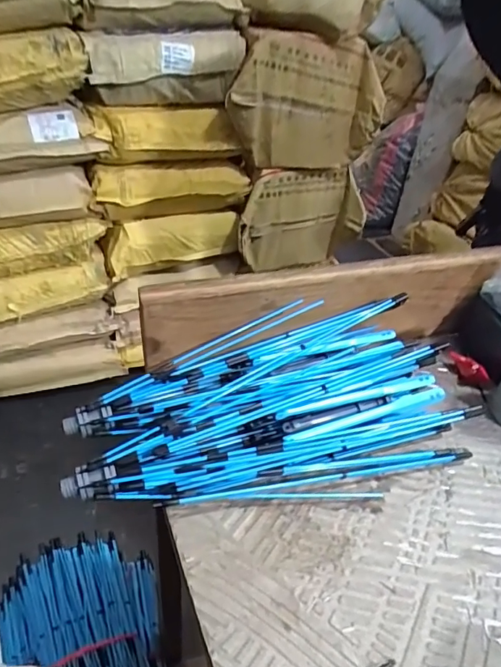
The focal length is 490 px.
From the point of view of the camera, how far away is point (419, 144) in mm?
2203

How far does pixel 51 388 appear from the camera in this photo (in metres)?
1.42

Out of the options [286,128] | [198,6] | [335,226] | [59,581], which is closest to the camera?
[59,581]

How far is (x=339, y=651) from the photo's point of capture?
0.937 feet

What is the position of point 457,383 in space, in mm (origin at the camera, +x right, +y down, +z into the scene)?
(209, 51, 505)

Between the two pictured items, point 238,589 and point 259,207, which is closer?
point 238,589

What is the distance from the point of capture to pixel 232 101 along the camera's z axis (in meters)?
1.19

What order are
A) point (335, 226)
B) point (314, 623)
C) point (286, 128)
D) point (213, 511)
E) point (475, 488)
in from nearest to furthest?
point (314, 623) → point (213, 511) → point (475, 488) → point (286, 128) → point (335, 226)

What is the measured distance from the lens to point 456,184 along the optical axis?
202.9cm

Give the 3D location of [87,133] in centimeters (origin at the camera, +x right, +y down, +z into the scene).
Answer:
(-37.3, -45.8, 113.7)

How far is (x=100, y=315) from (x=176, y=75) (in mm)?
645

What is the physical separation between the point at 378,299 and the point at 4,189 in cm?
100.4

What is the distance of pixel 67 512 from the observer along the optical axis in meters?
1.15

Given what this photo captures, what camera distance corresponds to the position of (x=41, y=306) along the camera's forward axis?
1318 millimetres

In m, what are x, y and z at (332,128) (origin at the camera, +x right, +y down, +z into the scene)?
(0.216, -0.540, 1.333)

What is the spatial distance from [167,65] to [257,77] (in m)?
0.22

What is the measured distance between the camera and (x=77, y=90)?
3.614 feet

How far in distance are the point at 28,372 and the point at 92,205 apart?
0.52 m

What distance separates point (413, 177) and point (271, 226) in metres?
1.18

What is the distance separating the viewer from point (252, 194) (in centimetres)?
136.7

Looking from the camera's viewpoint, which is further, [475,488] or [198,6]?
[198,6]

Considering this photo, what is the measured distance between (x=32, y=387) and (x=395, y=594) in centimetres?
130.7

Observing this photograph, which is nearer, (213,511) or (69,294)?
(213,511)
